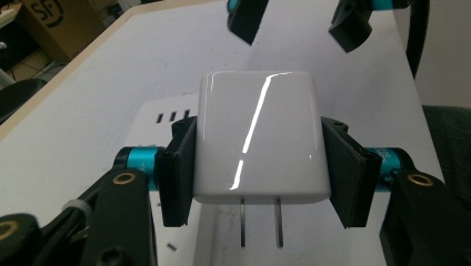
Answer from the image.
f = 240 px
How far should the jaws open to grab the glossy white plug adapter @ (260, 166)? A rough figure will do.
about 2 inches

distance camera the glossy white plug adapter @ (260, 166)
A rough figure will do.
about 3 inches

